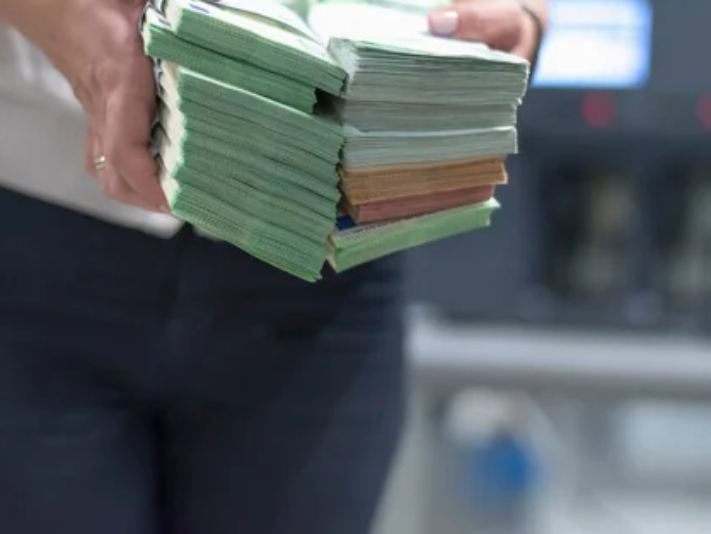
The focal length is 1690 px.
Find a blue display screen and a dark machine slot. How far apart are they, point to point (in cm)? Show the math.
Blue display screen: pixel (595, 41), depth ~ 238.3 cm
Dark machine slot: pixel (696, 237), depth ~ 240.2 cm
Gap across the image ~ 31.3 cm
Depth gap = 240.2 - 238.3 = 1.9 cm
Distance = sqrt(gap across the image**2 + depth gap**2) = sqrt(31.3**2 + 1.9**2) = 31.4 cm
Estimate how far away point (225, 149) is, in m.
0.911
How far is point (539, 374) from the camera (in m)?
2.126
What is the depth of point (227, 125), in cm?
90.7
